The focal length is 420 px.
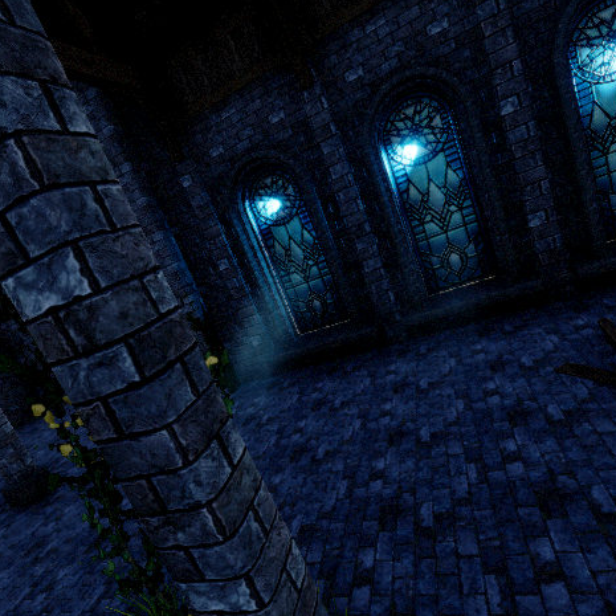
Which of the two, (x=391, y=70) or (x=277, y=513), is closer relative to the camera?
(x=277, y=513)

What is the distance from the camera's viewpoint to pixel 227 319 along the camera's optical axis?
33.2 ft

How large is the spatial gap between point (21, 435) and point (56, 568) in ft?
36.8

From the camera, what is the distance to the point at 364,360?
29.7 feet

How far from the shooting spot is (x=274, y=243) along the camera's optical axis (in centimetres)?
971

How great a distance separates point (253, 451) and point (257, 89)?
267 inches

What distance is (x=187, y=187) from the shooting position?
930 cm

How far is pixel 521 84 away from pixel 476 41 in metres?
1.00

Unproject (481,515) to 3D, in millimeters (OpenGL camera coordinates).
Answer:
(1644, -2011, -4119)

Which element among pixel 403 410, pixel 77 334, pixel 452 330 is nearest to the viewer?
pixel 77 334

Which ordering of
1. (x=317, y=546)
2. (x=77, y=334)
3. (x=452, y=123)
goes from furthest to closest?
(x=452, y=123) → (x=317, y=546) → (x=77, y=334)

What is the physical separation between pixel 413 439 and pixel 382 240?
4368 mm

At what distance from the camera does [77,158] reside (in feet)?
5.31

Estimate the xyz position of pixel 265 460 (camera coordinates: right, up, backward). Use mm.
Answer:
(-693, -2428, -6505)

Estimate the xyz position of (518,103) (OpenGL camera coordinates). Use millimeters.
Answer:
(3370, 3284, -7680)

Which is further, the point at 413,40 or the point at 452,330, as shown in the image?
the point at 452,330

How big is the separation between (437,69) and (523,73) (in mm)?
1335

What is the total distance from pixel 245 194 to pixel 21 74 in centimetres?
814

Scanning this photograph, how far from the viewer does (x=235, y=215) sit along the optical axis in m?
9.14

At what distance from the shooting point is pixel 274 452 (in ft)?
21.8

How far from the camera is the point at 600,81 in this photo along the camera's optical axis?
777cm

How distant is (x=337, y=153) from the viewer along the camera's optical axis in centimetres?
847

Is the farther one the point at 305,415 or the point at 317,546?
the point at 305,415
